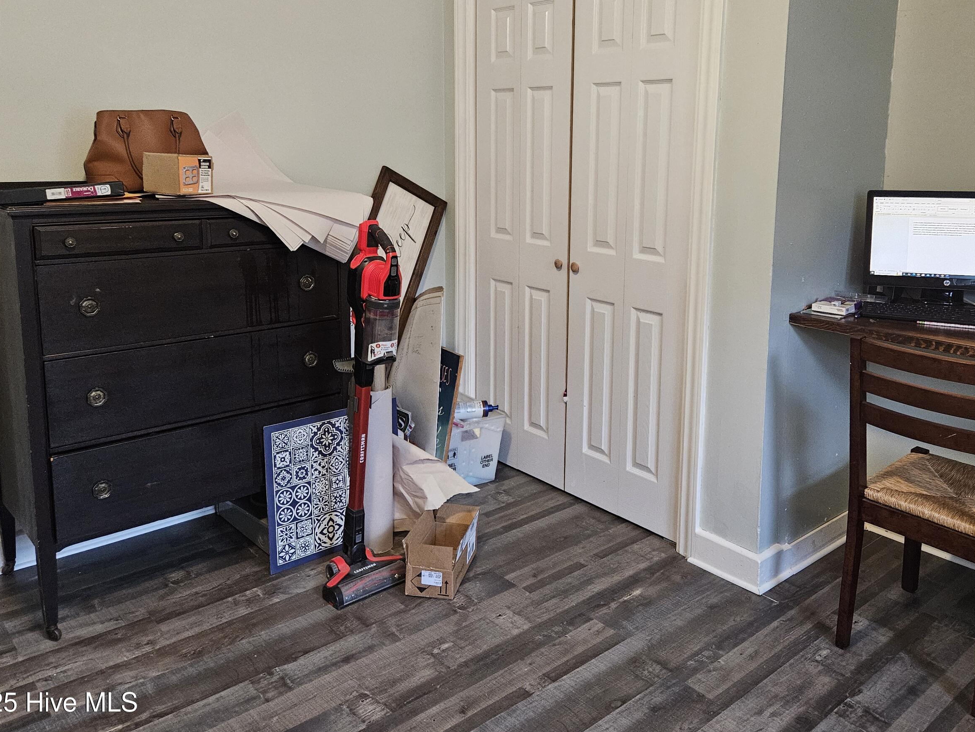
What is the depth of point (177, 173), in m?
2.520
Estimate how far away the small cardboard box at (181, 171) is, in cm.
257.4
